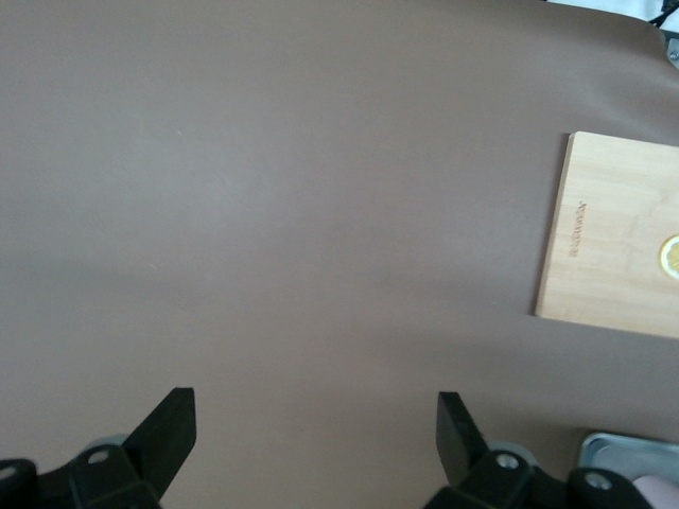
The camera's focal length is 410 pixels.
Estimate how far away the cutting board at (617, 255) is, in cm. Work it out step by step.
Real size ≈ 24.3 cm
Endpoints: (606, 327), (636, 141)
Apparent size = √((636 − 606)² + (327 − 141)²) = 188 px
Distance from the camera = focal length × real size / apparent size = 410 × 24.3 / 188 = 53.0 cm
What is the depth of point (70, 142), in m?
0.523
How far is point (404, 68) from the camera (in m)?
0.520
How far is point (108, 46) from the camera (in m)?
0.515
